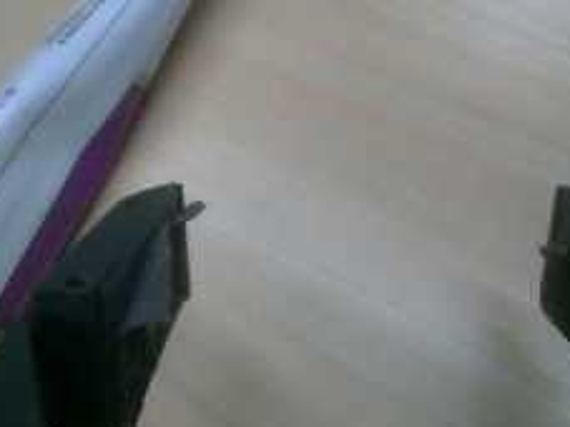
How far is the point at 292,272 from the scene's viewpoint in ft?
0.445

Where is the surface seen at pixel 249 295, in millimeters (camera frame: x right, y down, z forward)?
(-8, 20, 135)

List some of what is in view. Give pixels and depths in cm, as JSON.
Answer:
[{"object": "tube", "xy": [36, 141], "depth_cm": 12.9}]

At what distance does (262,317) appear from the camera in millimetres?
132

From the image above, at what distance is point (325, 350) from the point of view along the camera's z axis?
127mm

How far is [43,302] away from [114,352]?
1.0cm

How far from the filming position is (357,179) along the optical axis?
0.474 feet

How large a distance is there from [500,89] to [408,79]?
0.027 m

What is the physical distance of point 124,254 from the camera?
0.073 metres

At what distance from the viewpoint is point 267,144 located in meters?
0.153

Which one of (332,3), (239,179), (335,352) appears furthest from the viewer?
(332,3)

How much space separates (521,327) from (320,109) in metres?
0.078

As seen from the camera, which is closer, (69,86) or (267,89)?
(69,86)

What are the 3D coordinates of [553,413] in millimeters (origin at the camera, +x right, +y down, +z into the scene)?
(57, 42, 115)

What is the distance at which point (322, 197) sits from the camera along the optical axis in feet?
0.472

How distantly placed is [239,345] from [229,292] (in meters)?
0.013

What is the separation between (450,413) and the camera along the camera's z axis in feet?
0.386

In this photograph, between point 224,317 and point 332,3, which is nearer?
point 224,317
